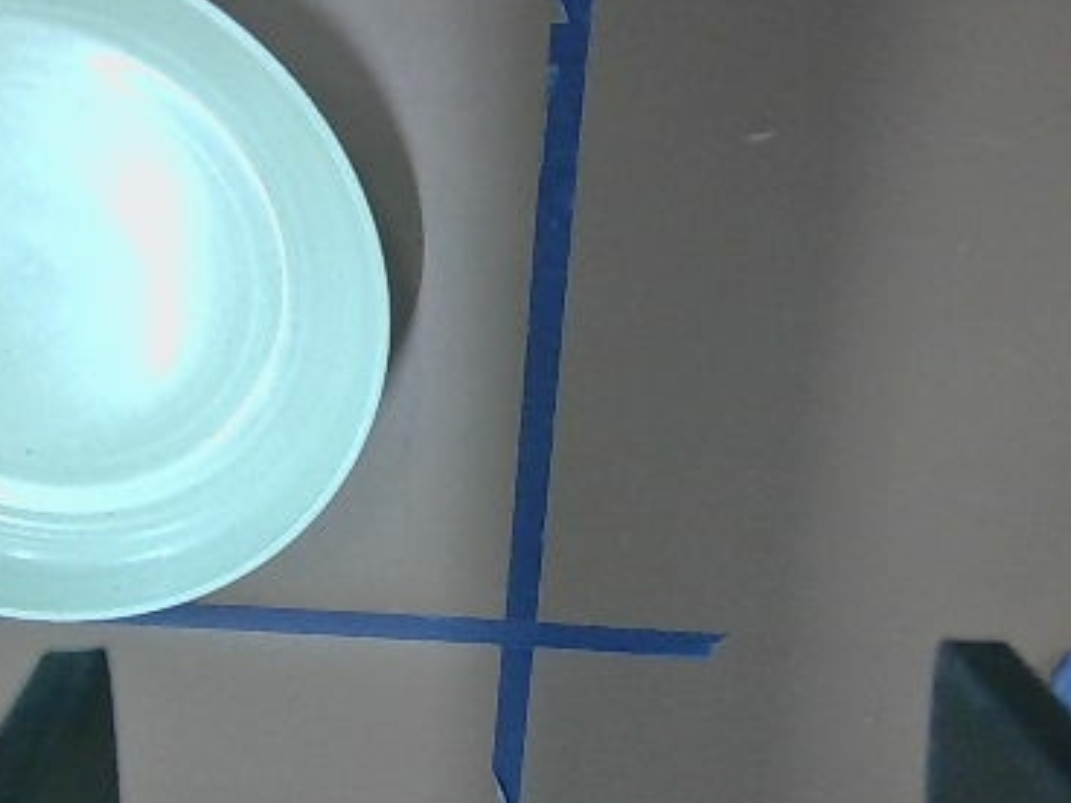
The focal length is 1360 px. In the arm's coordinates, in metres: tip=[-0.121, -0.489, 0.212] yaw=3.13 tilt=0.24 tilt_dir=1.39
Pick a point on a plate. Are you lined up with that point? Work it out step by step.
Plate: at (13, 274)
Going straight down, the gripper lands at: (514, 146)
Offset right in the picture ≈ -0.135 m
Offset up in the picture ≈ -0.034 m
Picture right, in the arm's axes = (cos(yaw), sin(yaw)) = (cos(3.13), sin(3.13)) = (-1.000, 0.012)
Picture up, in the arm's axes = (-sin(yaw), cos(yaw)) = (-0.012, -1.000)
Move = offset right × picture right + offset up × picture up = -0.135 × (-1.000, 0.012) + (-0.034) × (-0.012, -1.000) = (0.135, 0.032) m
New position = tip + move = (-0.121, -0.489) + (0.135, 0.032) = (0.014, -0.457) m
Length of the move = √(0.135² + 0.032²) = 0.139 m
Lined up (within 0.02 m)? 0.139 ≥ 0.02, so no
